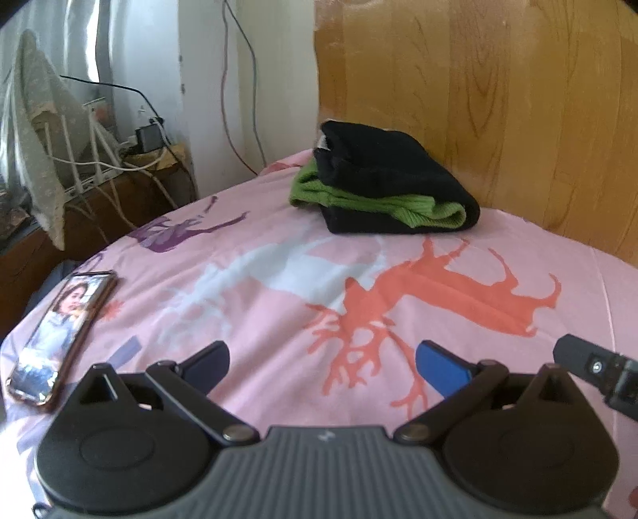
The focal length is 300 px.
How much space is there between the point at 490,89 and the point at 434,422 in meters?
0.42

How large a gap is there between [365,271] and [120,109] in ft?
2.64

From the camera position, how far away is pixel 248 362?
174 mm

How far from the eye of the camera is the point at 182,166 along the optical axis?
1.638 ft

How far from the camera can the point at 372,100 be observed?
398 mm

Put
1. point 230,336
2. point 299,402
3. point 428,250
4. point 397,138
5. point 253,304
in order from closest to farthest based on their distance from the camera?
point 299,402, point 230,336, point 253,304, point 428,250, point 397,138

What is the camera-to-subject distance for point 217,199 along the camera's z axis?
0.37 metres

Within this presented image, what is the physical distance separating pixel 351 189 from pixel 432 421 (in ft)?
0.83

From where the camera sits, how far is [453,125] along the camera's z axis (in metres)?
0.36

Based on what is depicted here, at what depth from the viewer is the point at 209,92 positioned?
469mm

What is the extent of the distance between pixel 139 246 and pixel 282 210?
0.575 ft

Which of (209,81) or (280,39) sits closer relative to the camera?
(280,39)

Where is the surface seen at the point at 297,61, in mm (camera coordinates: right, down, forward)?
(-52, -376, 421)

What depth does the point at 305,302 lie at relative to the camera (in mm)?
218

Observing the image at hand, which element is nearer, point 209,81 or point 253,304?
point 253,304

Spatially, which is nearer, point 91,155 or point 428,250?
point 428,250

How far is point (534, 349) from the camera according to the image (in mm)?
170

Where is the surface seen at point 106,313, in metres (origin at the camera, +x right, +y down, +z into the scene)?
(-0.192, 0.033, 0.204)

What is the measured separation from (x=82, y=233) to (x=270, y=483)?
531 millimetres

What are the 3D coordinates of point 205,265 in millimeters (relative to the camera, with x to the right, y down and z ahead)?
(-110, -10, 253)

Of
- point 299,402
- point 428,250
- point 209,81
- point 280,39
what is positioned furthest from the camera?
point 209,81

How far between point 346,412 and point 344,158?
26.2 cm

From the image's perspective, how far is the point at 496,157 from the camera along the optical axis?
347 mm
